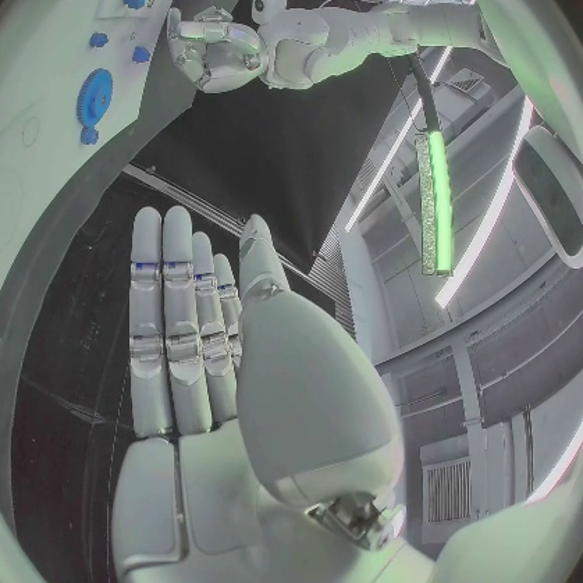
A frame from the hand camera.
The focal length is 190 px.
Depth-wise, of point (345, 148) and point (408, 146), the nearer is point (345, 148).
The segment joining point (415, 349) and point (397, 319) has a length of 889 millimeters.
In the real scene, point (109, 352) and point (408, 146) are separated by 4186 millimeters, point to point.
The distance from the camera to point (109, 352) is 496 millimeters.
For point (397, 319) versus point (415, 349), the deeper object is point (397, 319).
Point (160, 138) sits 721 millimeters from the camera.
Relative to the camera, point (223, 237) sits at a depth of 894 millimeters.
